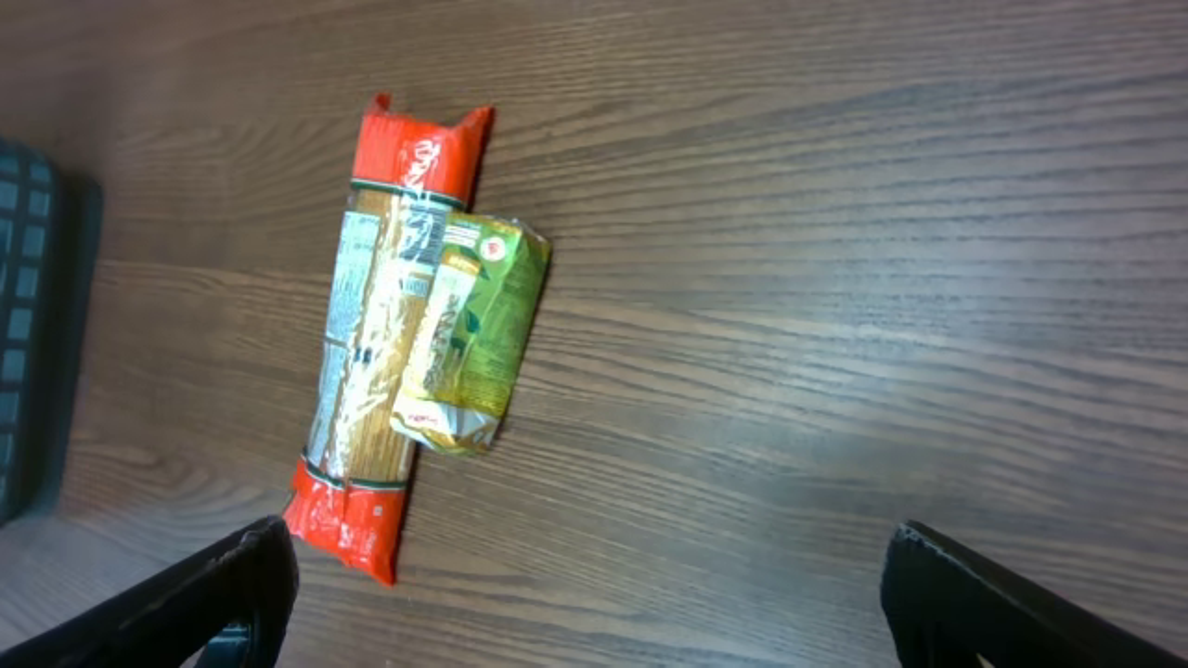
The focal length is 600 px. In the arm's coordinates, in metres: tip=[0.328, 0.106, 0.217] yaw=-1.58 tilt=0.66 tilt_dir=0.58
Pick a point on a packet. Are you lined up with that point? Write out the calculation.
Packet: pixel (472, 334)
Where the gripper would land if lowered vertically: (767, 445)
Error right in the image ~ -0.154 m
Error up in the image ~ 0.059 m
Image right, in the arm's axes = (cos(yaw), sin(yaw)) = (cos(-1.58), sin(-1.58)) = (-0.009, -1.000)
Image up, in the arm's axes = (-sin(yaw), cos(yaw)) = (1.000, -0.009)
Move = error right * image right + error up * image up = -0.154 * (-0.009, -1.000) + 0.059 * (1.000, -0.009) = (0.060, 0.153) m
Target = tip + move = (0.328, 0.106) + (0.060, 0.153) = (0.388, 0.259) m
Distance to move = sqrt(0.060**2 + 0.153**2) = 0.164 m
Lined up (within 0.02 m)? 0.164 >= 0.02, so no
